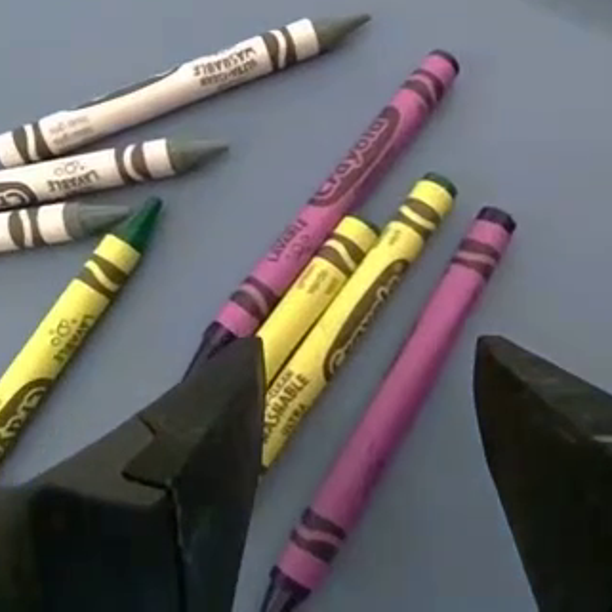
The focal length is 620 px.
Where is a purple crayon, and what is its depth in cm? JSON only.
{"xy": [397, 124], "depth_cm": 13.6}
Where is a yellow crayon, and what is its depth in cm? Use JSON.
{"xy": [307, 372], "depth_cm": 11.9}
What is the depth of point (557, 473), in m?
0.078
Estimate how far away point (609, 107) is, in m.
0.138
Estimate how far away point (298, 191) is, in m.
0.136
